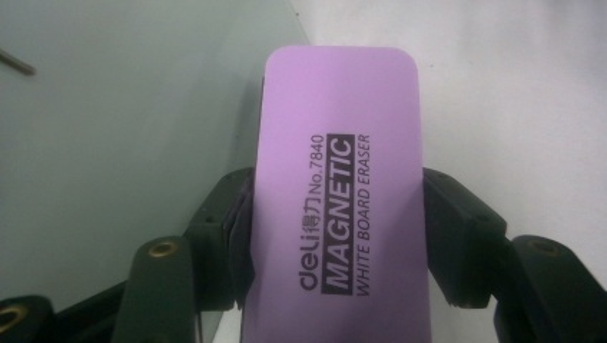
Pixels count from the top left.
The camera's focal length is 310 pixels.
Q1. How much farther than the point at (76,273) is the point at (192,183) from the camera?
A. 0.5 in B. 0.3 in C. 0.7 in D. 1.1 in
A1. D.

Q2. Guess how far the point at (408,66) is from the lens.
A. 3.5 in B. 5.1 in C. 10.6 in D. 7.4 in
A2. A.

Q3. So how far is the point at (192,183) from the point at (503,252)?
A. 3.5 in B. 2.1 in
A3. A.

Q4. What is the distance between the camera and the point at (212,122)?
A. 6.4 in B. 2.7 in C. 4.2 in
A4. C.

